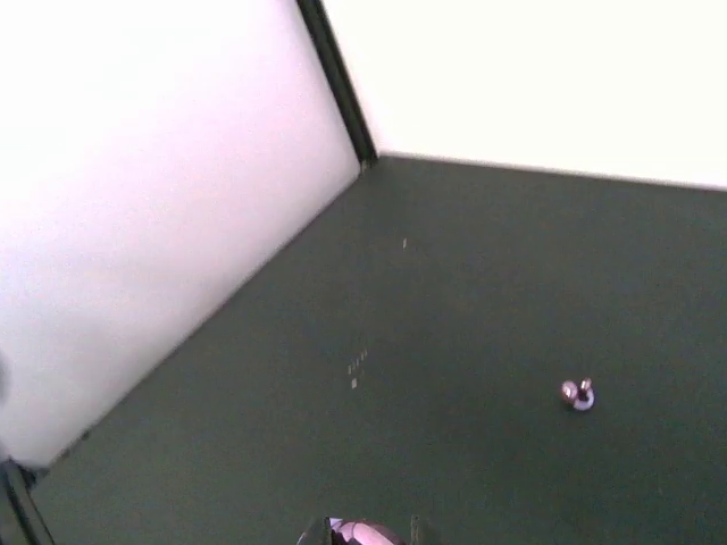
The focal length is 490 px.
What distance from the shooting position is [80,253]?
0.612 metres

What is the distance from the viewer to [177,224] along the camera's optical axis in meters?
0.695

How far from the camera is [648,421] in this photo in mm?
396

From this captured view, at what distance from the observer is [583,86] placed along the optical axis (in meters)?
0.581

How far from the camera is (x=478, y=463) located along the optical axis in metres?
0.417

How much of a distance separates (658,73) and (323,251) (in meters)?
0.462

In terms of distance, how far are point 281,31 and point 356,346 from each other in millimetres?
503

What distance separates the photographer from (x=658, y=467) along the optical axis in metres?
0.369

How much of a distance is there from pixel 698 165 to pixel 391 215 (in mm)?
386

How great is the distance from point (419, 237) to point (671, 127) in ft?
1.042

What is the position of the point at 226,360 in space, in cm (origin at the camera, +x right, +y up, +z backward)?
(-17.3, -11.2, -62.1)

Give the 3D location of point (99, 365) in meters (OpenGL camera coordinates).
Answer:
(-0.358, -0.126, -0.659)

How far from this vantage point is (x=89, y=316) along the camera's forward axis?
0.636m

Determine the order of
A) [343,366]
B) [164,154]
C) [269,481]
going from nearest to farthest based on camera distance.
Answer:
[269,481], [343,366], [164,154]

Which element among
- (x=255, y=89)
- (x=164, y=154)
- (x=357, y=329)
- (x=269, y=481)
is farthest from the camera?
(x=255, y=89)

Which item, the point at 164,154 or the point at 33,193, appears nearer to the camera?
the point at 33,193

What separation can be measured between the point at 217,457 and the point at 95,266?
0.988ft

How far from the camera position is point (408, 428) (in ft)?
1.522

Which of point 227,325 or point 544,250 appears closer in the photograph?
point 544,250

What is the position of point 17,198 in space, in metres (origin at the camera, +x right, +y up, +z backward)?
(-0.394, 0.085, -0.552)

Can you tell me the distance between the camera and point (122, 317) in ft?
2.188

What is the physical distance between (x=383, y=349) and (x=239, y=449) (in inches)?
7.31

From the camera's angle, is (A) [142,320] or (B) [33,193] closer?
(B) [33,193]
